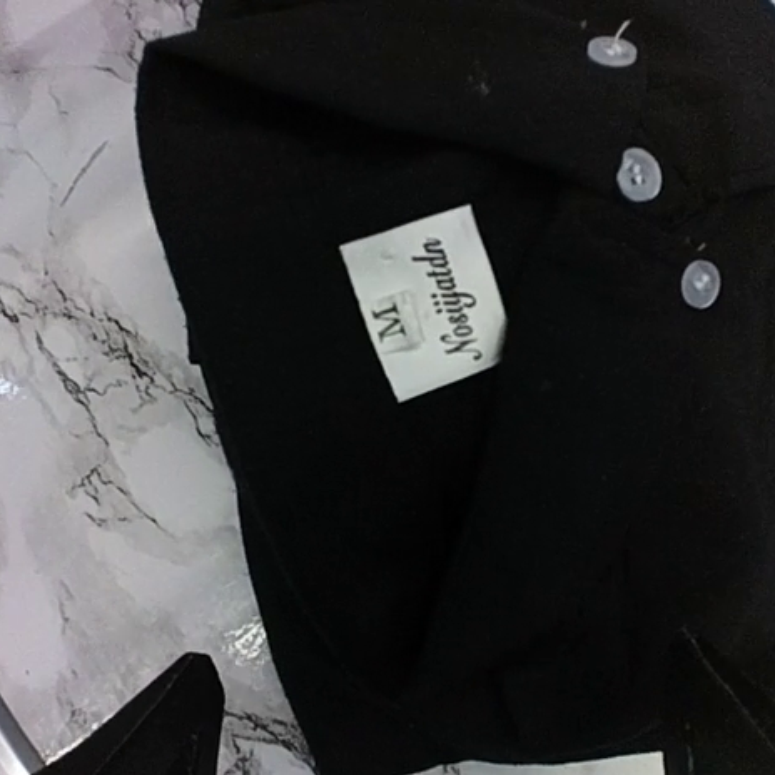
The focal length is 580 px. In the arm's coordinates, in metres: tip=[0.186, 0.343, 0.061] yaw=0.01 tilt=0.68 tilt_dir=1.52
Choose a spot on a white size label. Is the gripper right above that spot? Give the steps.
White size label: at (423, 301)
Spot straight below the gripper: (424, 667)
Offset right in the picture ≈ 0.001 m
Offset up in the picture ≈ 0.071 m
Picture right, in the arm's axes = (cos(yaw), sin(yaw)) = (cos(0.01), sin(0.01)) = (1.000, 0.010)
Picture up, in the arm's axes = (-sin(yaw), cos(yaw)) = (-0.010, 1.000)
Move = offset right × picture right + offset up × picture up = 0.001 × (1.000, 0.010) + 0.071 × (-0.010, 1.000) = (0.000, 0.071) m
Goal = tip + move = (0.186, 0.343) + (0.000, 0.071) = (0.186, 0.414) m
Distance to move = √(0.000² + 0.071²) = 0.071 m
Lined up (within 0.02 m)? 0.071 ≥ 0.02, so no
